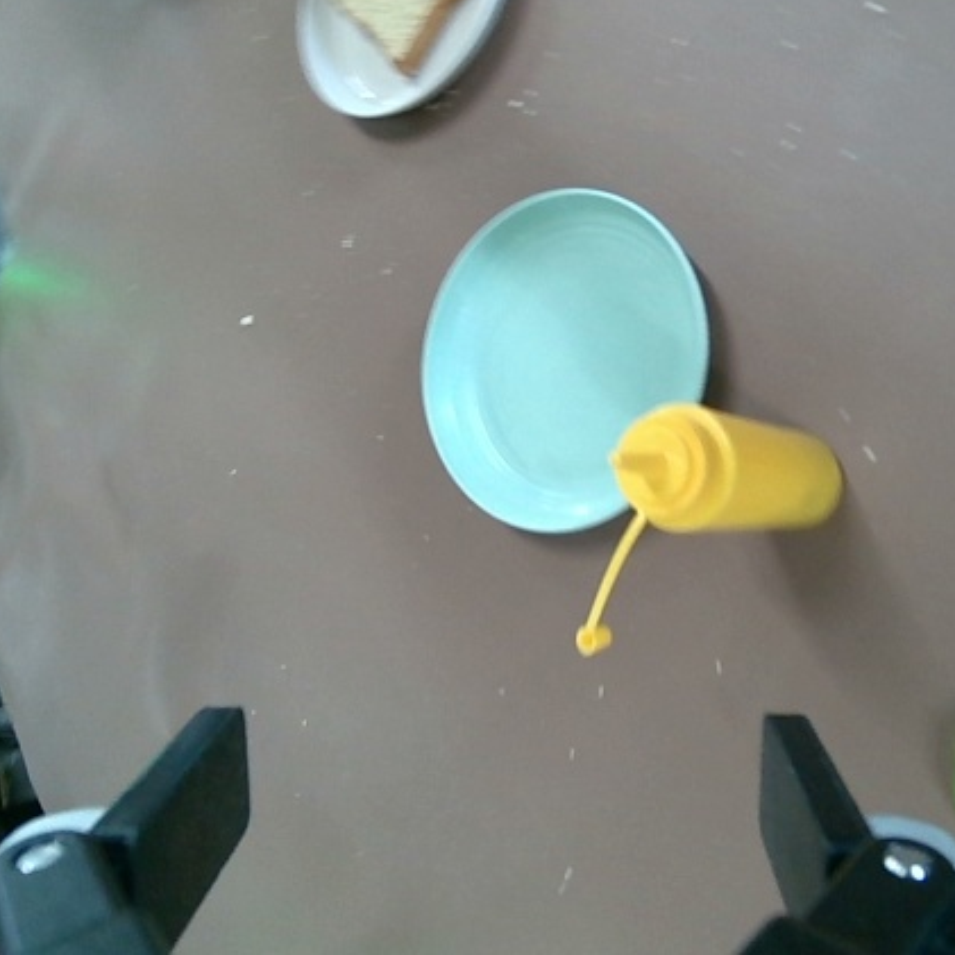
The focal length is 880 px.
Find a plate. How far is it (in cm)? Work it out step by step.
Position in the image: (568, 320)
Edges: (468, 493), (653, 216)
Apparent span = √((653 - 468)² + (493 - 216)²) = 333 px
Physical span ≈ 19.8 cm
Distance = focal length · physical span / apparent span = 880 · 19.8 / 333 = 52.3 cm
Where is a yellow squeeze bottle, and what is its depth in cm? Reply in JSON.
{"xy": [697, 468], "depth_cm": 31.4}
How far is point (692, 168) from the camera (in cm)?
49.4
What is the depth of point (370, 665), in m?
0.605
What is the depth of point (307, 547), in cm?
65.3
